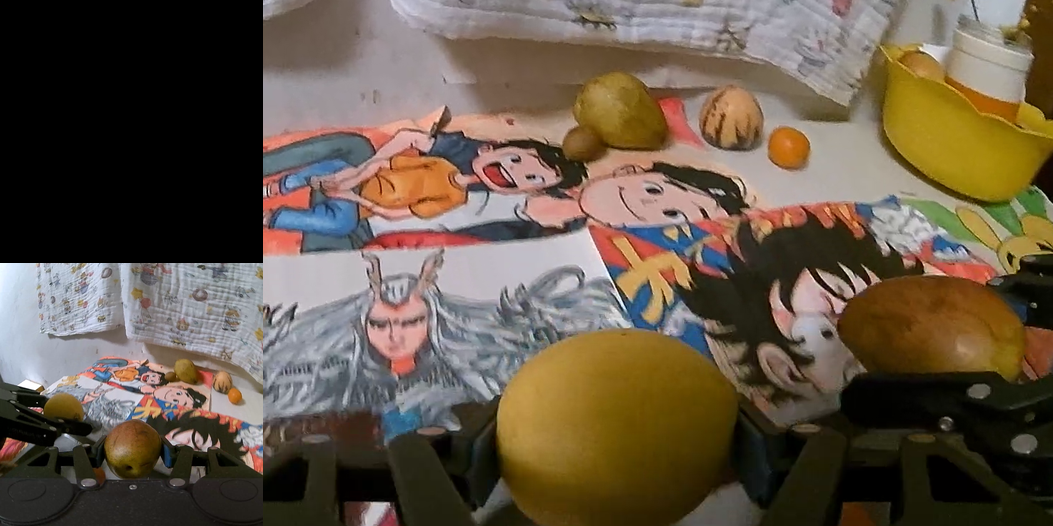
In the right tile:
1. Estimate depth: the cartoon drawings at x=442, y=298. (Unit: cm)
24.6 cm
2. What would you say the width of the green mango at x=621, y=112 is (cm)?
6.7 cm
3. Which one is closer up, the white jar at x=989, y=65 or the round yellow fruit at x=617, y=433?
the round yellow fruit
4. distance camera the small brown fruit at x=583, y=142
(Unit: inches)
14.4 in
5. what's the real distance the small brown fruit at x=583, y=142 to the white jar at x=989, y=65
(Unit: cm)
36.3 cm
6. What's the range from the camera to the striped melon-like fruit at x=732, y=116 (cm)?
39.7 cm
